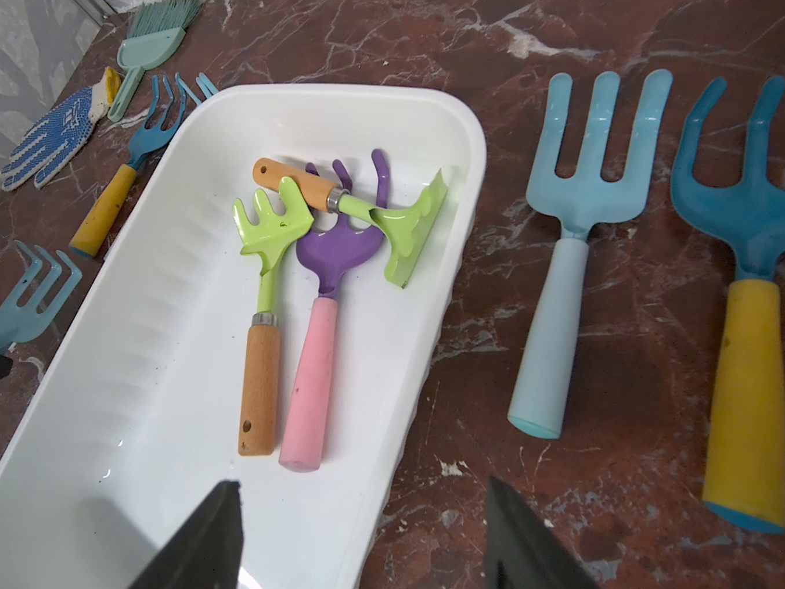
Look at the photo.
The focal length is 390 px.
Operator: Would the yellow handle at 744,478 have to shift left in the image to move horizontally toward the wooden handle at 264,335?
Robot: yes
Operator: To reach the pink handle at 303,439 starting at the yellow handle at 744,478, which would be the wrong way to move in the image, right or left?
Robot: right
